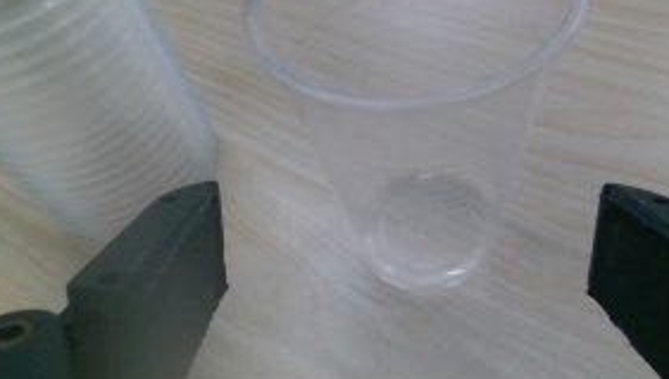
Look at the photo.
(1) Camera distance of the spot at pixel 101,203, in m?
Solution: 0.175 meters
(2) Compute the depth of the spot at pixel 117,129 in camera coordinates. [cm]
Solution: 16.3 centimeters
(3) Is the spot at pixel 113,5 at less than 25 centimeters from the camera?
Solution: yep
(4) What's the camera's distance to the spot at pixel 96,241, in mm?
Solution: 191 millimeters
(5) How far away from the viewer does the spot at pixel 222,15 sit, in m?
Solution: 0.283 meters
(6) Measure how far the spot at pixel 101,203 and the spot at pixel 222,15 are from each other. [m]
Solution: 0.148 meters
